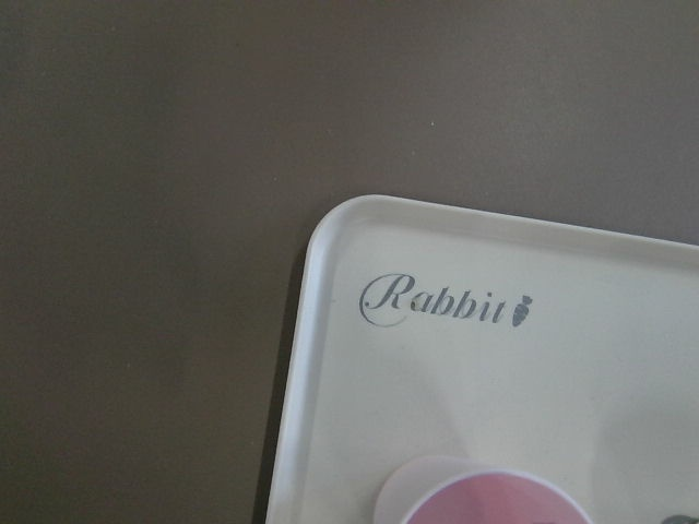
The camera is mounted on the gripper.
**Question:** Checking: how far is point (638,211) from my camera right now?
**Answer:** 27.5 centimeters

**Question:** Does point (438,135) sit beyond the 10 centimeters mark from the camera?
**Answer:** Yes

**Question:** From the camera, how far is point (494,437)?
**Answer:** 24.5 centimeters

**Question:** For this image, determine the depth of point (486,202).
**Answer:** 26.9 centimeters

